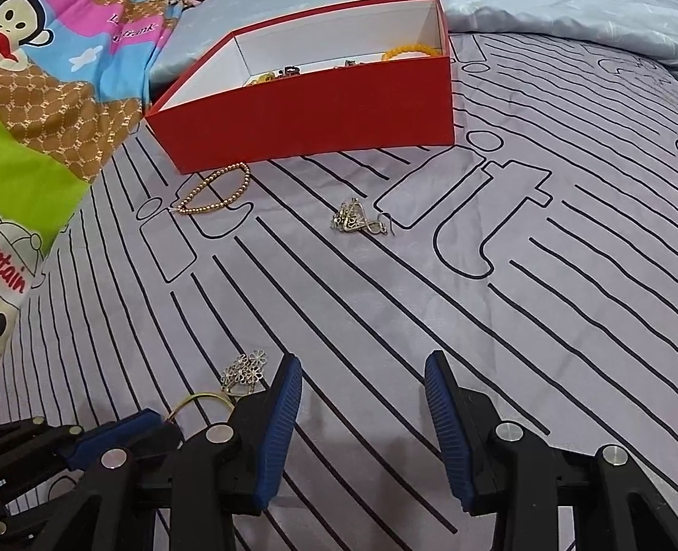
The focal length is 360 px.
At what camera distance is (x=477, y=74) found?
272mm

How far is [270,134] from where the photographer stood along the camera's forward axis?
0.244 m

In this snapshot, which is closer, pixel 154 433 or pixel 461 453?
pixel 461 453

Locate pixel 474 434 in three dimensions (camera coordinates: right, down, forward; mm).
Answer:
(31, 38, 76)

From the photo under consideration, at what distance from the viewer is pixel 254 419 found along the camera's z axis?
0.286 ft

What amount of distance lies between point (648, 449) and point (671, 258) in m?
0.107

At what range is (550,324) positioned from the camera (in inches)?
5.83

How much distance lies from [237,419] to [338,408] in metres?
0.076

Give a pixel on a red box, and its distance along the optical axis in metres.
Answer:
(314,113), 0.223 metres

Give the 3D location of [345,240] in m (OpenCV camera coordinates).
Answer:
(0.004, -0.020, 0.206)

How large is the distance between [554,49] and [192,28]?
23.27 inches

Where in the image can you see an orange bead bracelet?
(411,52)

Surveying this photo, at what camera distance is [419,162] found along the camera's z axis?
22.2 cm

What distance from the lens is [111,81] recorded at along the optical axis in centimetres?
43.2

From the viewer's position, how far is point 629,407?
115 mm

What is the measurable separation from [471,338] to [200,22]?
2.284ft

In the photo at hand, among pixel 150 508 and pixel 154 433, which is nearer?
pixel 150 508

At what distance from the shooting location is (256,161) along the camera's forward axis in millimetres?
269

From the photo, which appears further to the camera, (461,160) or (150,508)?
(461,160)
